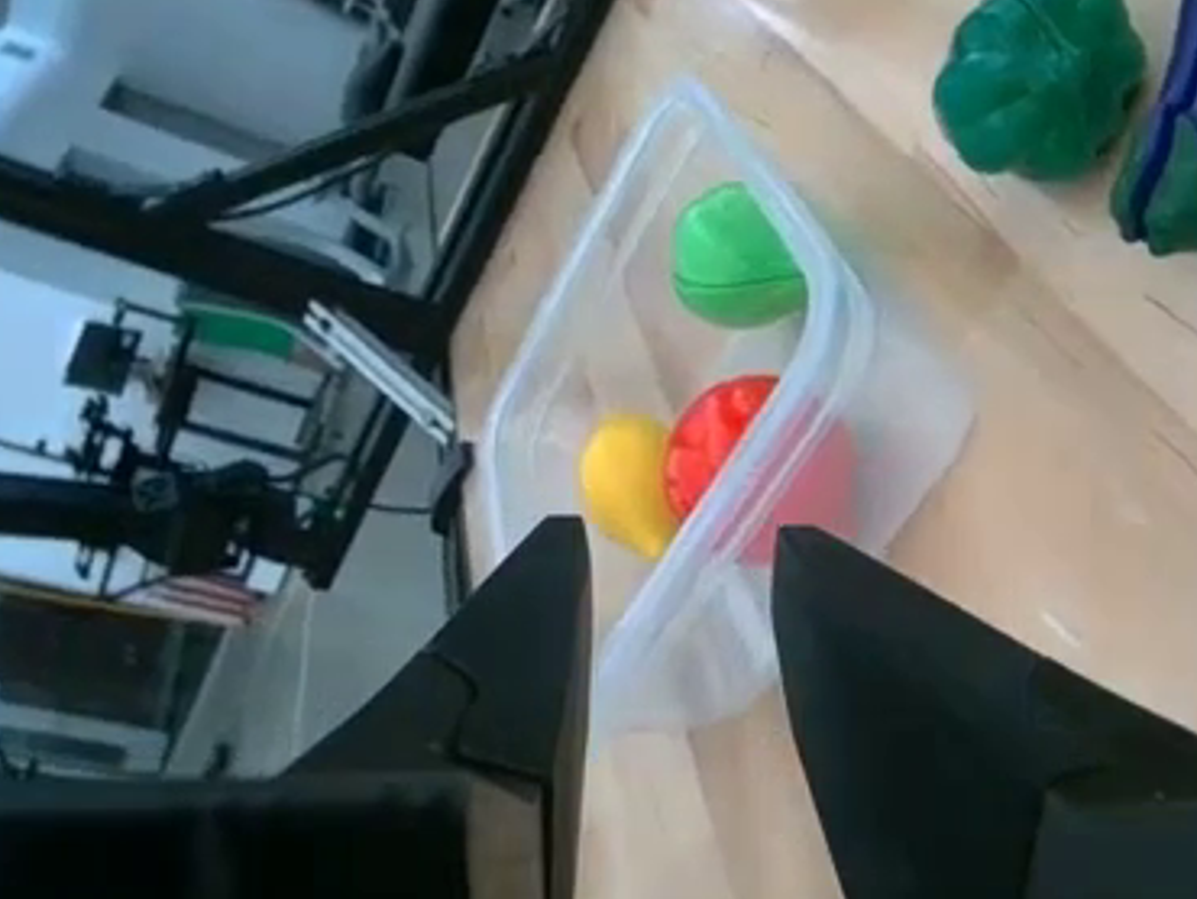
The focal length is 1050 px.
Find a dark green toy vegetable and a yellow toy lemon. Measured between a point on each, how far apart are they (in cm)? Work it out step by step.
Dark green toy vegetable: at (1043, 72), depth ≈ 24.1 cm
Yellow toy lemon: at (625, 447), depth ≈ 37.7 cm
Difference across the image ≈ 12.9 cm
Depth difference = 37.7 − 24.1 = 13.6 cm
Distance = √(difference across the image² + depth difference²) = √(12.9² + 13.6²) = 18.7 cm
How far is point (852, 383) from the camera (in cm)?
23.7
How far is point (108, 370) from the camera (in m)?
4.577
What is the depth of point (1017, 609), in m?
0.245
